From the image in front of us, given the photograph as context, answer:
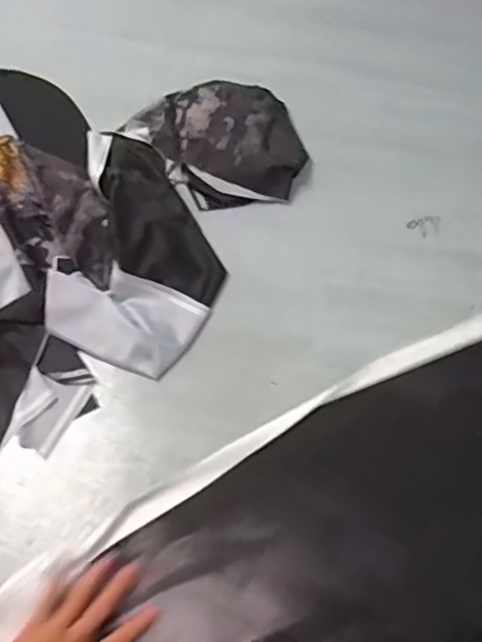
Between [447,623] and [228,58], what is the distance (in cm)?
82.7

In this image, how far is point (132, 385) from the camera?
73.4cm

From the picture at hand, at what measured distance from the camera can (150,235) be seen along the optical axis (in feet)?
2.650

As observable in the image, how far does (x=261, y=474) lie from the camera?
0.685 m

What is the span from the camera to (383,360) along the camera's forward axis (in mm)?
725

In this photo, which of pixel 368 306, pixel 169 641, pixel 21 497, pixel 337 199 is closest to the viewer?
pixel 169 641

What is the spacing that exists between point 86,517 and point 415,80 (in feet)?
2.811

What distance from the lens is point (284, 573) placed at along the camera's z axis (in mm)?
648

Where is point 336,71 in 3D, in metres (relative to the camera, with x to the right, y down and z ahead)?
(0.161, -0.424, 1.009)

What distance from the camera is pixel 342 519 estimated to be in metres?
0.669

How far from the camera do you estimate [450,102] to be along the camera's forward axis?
3.376 ft

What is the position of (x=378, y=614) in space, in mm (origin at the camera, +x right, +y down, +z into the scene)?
(145, 308, 637)

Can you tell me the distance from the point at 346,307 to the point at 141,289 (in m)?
0.262

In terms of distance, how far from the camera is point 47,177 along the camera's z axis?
84.0 cm

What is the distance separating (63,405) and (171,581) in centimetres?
23.5

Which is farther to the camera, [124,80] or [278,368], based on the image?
[124,80]

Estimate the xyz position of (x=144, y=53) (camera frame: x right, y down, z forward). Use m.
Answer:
(-0.140, -0.392, 0.888)

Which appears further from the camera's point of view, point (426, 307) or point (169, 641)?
point (426, 307)

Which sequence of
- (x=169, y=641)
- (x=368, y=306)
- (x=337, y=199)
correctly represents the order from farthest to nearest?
(x=337, y=199)
(x=368, y=306)
(x=169, y=641)

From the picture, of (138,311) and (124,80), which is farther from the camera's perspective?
(124,80)

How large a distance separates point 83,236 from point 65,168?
0.112m

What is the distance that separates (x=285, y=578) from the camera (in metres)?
0.646

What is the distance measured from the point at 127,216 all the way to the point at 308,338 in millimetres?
293
